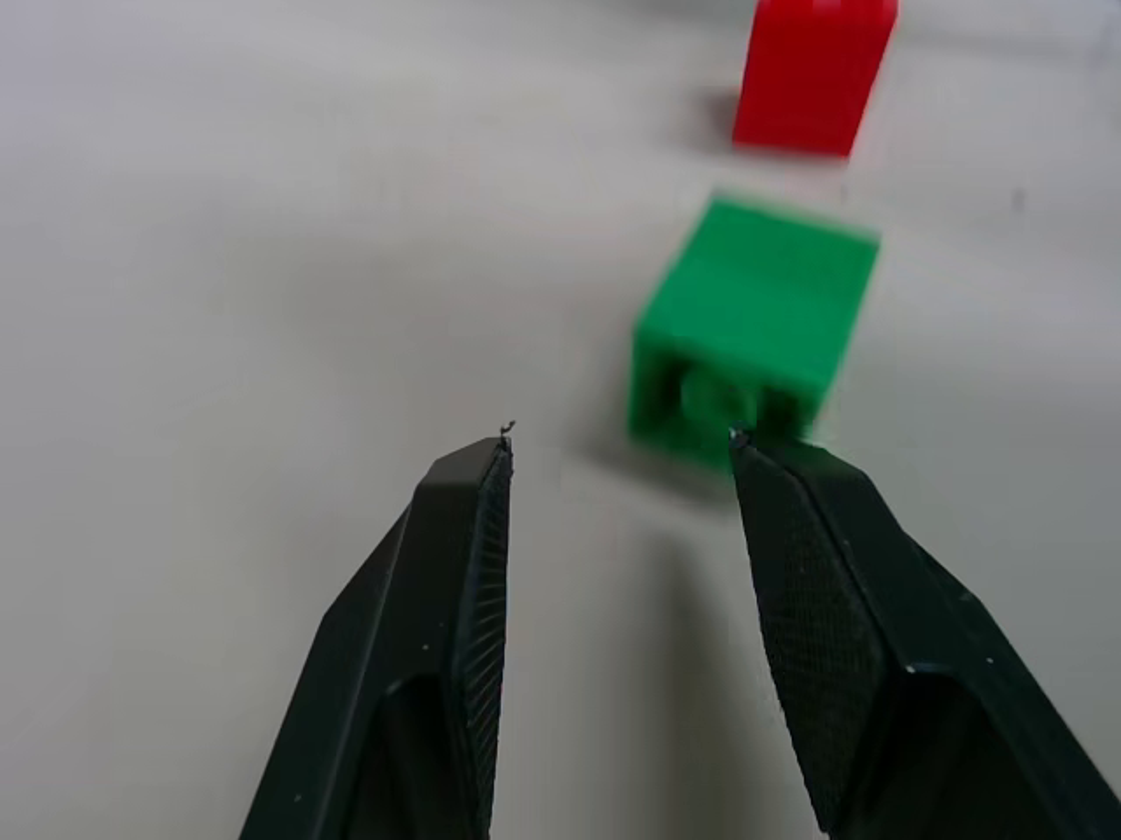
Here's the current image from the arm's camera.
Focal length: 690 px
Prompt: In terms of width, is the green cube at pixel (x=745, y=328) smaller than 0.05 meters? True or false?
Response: true

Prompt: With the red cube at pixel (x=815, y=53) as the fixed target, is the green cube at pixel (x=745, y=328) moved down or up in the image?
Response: up

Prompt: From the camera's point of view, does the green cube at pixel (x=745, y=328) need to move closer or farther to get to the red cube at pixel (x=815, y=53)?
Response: farther

